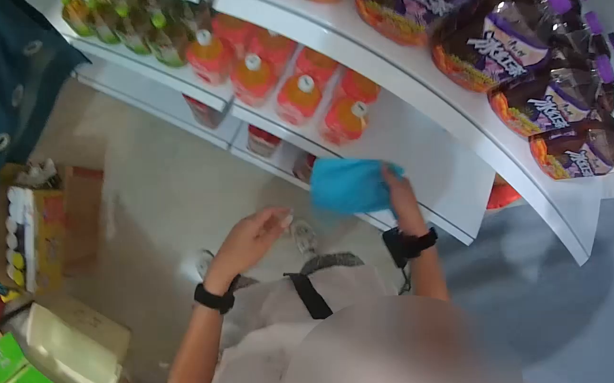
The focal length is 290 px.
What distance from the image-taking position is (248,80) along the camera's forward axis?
0.617 m

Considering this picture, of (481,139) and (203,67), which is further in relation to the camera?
(203,67)

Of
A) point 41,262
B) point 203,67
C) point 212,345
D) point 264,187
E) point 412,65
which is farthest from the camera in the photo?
point 264,187

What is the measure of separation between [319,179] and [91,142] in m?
1.150

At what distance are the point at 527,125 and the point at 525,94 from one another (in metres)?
0.056

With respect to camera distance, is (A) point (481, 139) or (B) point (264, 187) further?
(B) point (264, 187)

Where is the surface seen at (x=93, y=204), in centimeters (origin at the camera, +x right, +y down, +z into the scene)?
(-96.2, 5.2, 106.8)

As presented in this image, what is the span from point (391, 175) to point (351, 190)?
76mm

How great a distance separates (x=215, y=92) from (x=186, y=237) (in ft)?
2.559

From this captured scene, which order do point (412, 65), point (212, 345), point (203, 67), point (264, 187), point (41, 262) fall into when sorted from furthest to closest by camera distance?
point (264, 187), point (41, 262), point (203, 67), point (212, 345), point (412, 65)

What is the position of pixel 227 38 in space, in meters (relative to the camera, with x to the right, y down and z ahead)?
(-0.181, -0.380, 0.629)

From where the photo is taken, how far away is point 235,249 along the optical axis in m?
0.393

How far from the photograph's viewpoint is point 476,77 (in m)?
0.292

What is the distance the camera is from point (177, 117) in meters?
1.096

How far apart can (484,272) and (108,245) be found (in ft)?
5.445

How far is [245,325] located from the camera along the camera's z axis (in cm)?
43.4

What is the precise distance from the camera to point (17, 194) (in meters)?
0.654

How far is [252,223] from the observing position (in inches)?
16.72

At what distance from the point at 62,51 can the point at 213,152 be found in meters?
0.786

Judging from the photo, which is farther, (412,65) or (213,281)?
(213,281)

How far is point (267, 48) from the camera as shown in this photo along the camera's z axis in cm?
63.8

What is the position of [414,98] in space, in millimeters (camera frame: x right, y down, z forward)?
(136, -114, 334)

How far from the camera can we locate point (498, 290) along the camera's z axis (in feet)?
2.803
